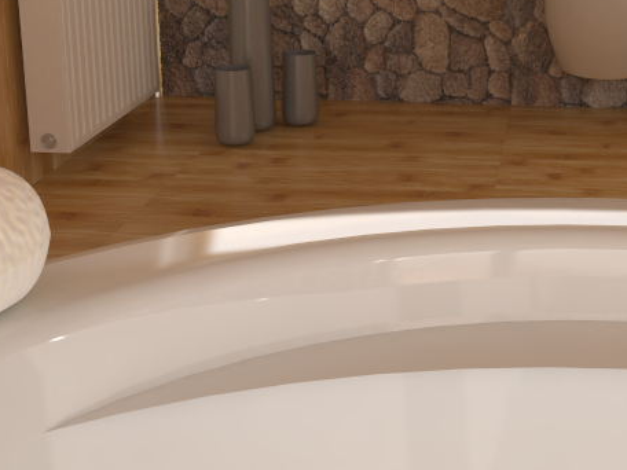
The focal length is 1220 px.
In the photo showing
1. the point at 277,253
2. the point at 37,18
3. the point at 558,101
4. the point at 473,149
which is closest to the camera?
the point at 277,253

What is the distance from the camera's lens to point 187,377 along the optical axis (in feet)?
2.25

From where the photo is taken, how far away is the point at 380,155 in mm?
3367

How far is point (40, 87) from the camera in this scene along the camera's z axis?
10.0 feet

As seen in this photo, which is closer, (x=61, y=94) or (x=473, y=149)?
(x=61, y=94)

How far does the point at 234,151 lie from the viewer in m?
3.44

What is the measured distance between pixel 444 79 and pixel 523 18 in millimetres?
320

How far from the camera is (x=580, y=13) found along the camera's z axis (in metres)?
3.25

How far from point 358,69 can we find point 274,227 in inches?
126

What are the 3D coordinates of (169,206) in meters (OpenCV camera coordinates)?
(-0.34, -0.07, 3.00)

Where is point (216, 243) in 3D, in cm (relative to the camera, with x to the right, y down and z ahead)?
(-6, 0, 73)

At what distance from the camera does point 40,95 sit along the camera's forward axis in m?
3.06

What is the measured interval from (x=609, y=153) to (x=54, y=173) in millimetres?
1496

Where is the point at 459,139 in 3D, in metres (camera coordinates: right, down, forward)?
(0.42, -0.28, 3.51)

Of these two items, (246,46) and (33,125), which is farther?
(246,46)

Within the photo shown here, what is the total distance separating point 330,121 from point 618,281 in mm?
3039

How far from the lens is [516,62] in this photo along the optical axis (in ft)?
12.5

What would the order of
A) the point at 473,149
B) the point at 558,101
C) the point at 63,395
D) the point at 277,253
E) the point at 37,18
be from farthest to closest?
the point at 558,101, the point at 473,149, the point at 37,18, the point at 277,253, the point at 63,395

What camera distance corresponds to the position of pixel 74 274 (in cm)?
69

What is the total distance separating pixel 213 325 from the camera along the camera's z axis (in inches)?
27.1

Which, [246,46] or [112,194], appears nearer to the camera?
[112,194]

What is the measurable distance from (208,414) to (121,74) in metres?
2.80

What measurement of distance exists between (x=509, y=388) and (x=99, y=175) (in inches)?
103
